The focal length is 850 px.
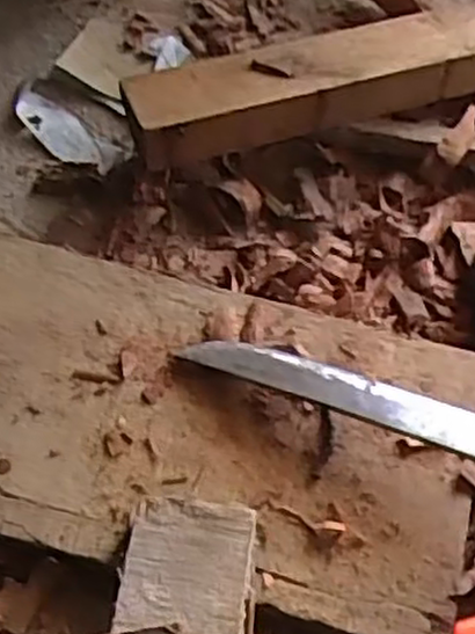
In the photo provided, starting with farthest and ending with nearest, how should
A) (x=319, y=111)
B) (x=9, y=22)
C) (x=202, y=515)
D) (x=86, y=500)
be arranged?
(x=9, y=22), (x=319, y=111), (x=86, y=500), (x=202, y=515)

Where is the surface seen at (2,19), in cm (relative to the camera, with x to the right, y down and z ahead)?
(-19.2, -24.1, 71.0)

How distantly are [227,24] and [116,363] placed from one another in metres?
0.34

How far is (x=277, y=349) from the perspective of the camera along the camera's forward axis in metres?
0.52

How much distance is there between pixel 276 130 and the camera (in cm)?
62.6

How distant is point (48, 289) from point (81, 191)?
0.361ft

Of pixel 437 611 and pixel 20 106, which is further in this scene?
pixel 20 106

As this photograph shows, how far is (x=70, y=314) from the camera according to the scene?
53.0 centimetres

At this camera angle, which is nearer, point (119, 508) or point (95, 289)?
point (119, 508)

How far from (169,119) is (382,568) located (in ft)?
1.07

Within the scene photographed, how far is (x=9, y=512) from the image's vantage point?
46.7cm

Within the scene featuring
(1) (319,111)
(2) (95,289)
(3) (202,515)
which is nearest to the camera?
(3) (202,515)

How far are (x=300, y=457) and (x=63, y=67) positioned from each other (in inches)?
14.98

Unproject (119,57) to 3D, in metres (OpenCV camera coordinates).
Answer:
(-0.096, -0.207, 0.704)

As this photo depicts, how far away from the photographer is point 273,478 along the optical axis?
48.6cm

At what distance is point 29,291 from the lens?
534 mm

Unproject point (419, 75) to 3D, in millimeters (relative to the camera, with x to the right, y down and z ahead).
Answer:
(127, -168, 633)

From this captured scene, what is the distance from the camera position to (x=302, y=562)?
0.46 m

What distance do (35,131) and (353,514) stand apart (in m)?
0.38

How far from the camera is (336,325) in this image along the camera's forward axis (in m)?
0.54

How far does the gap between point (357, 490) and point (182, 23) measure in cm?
43.2

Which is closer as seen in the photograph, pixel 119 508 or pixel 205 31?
pixel 119 508

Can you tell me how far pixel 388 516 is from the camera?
48.0cm
